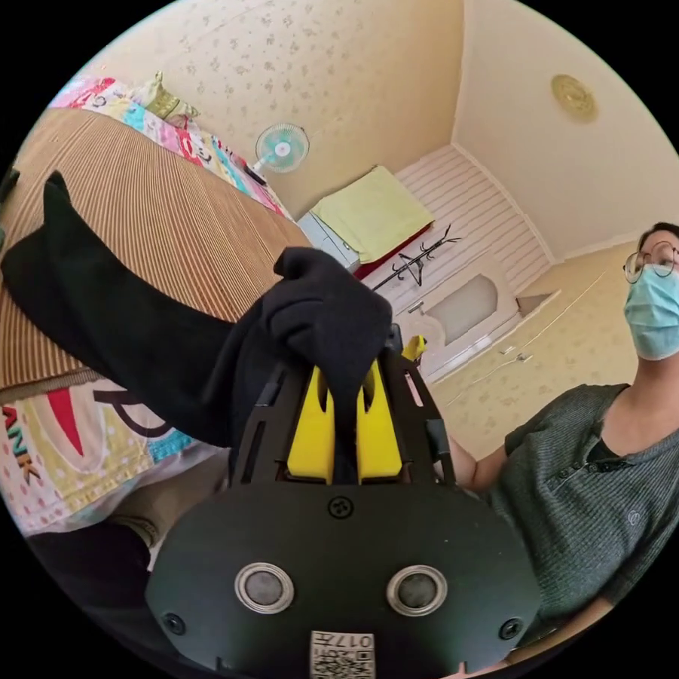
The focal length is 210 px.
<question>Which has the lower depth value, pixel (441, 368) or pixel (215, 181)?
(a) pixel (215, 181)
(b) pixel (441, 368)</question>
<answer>(a)</answer>
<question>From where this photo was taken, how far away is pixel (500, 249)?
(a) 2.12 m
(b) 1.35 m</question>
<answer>(a)</answer>
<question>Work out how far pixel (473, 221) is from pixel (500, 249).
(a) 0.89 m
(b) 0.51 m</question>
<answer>(b)</answer>
